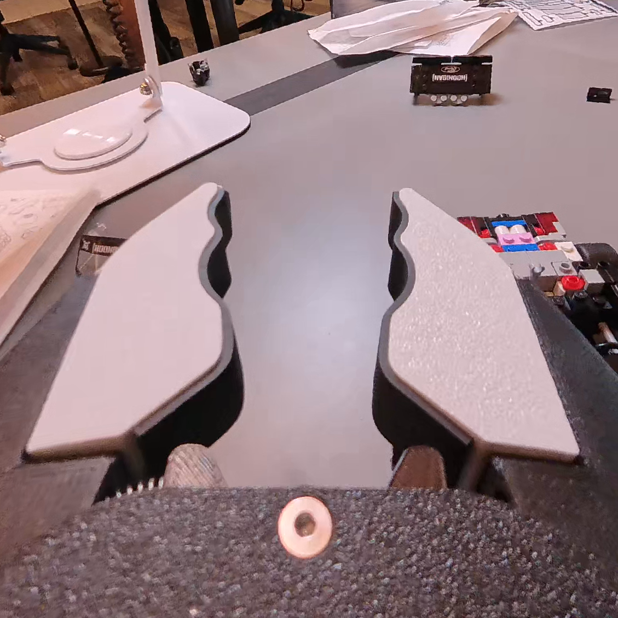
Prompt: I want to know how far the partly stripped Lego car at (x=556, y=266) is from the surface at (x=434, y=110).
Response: 21.0 centimetres

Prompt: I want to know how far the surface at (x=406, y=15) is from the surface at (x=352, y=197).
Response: 26.8 centimetres

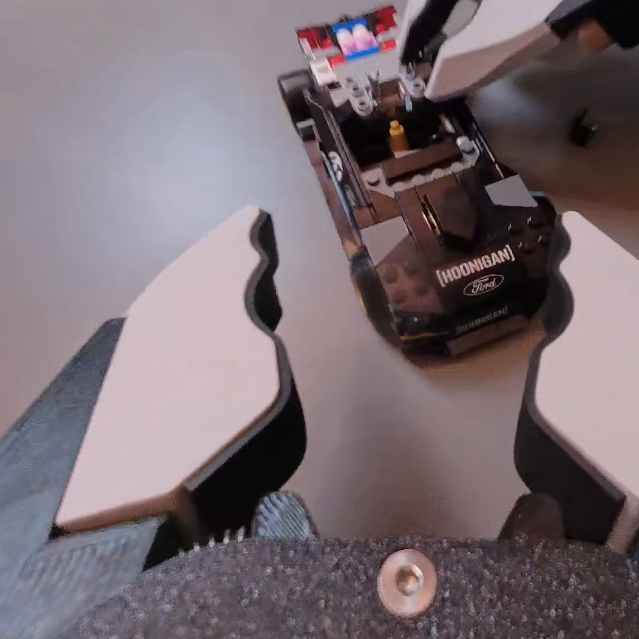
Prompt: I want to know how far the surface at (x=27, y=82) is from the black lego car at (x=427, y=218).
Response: 21.2 centimetres

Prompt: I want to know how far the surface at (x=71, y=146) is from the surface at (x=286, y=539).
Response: 23.2 centimetres

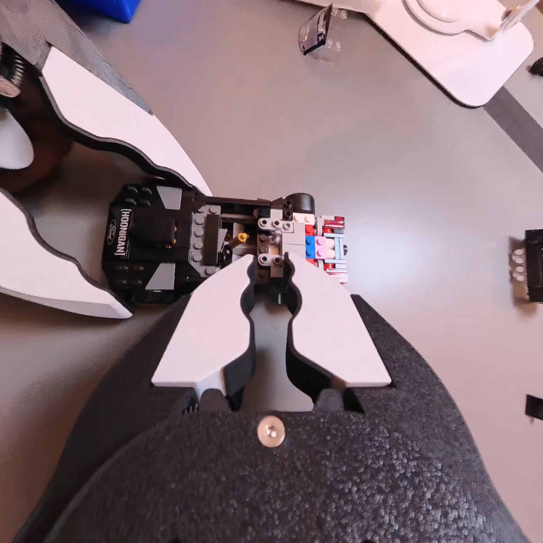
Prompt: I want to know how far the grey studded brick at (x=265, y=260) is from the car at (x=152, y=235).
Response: 6.7 centimetres

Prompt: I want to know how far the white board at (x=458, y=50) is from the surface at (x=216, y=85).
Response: 26.6 centimetres

